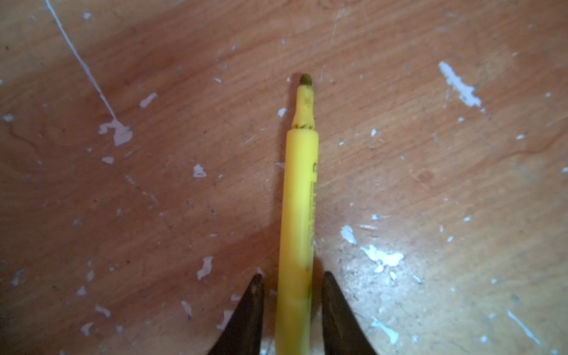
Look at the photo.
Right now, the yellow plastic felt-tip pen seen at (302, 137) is seven centimetres from the gripper tips.
